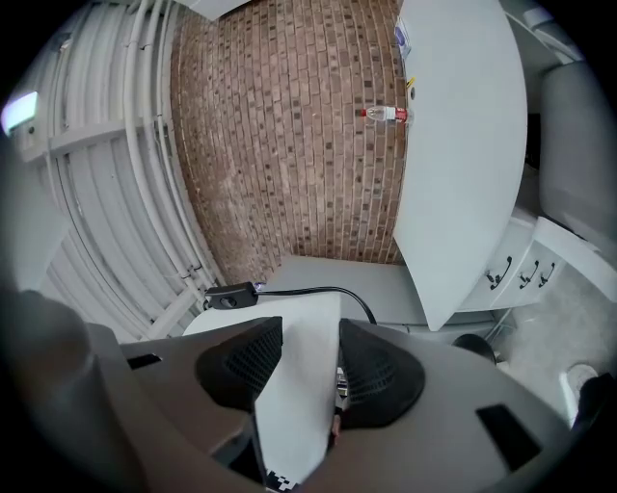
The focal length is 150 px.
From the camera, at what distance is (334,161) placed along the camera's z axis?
30.27 inches

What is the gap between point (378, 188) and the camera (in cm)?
78.3

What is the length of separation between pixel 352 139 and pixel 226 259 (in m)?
1.584

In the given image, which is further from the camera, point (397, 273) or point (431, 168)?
point (397, 273)

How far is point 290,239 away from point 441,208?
3.139ft

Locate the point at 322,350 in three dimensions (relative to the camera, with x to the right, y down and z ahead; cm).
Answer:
(1.0, 7.8, 9.4)

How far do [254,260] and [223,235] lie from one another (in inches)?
15.44

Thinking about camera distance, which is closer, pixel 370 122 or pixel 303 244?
pixel 370 122

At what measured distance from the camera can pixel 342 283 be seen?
83.5 centimetres

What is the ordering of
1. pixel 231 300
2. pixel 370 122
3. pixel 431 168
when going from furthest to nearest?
pixel 370 122
pixel 431 168
pixel 231 300

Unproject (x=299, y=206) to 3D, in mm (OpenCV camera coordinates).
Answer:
(-69, -270, 969)

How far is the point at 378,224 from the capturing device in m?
0.899

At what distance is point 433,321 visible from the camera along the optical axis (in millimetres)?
313

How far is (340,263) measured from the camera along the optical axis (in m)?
1.007

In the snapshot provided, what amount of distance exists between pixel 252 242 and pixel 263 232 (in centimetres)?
17.7

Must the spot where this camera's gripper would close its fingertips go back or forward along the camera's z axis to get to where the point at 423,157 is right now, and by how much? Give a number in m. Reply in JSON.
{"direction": "forward", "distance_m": 0.291}

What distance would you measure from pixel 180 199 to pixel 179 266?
2.000ft

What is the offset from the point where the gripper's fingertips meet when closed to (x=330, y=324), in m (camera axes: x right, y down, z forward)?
(0.023, 0.010, 0.001)

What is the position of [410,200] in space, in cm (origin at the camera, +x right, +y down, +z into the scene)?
(44.0, -19.9, 54.8)

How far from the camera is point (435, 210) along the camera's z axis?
1.186ft

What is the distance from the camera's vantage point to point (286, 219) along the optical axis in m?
1.042

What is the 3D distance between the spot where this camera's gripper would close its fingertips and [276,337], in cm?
2.5

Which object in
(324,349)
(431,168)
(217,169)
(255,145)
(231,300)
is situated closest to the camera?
(324,349)

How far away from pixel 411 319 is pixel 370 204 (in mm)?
677

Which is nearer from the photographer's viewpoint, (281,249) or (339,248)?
(339,248)

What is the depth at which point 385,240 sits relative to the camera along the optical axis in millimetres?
940

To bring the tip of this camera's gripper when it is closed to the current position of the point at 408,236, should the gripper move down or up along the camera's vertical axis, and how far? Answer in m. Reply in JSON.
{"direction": "up", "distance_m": 0.096}
